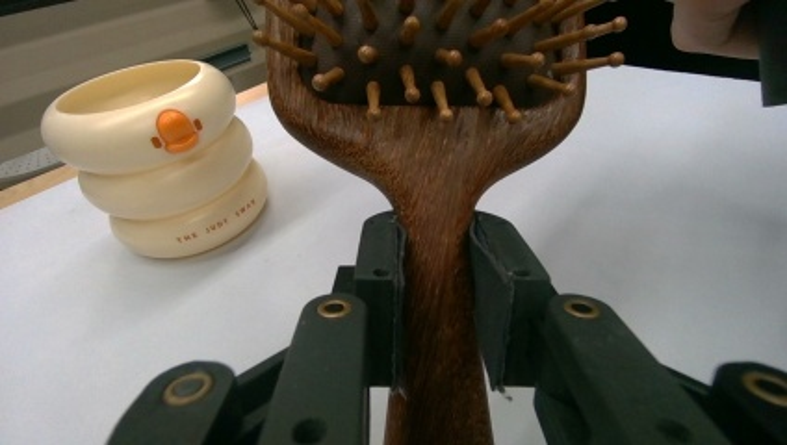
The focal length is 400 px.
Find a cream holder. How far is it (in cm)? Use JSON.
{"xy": [143, 127], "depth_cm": 19.9}
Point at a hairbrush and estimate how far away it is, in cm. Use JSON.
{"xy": [427, 89], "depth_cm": 7.8}
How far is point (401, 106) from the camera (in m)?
0.078
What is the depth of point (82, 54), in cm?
113.2
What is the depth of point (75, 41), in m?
1.108
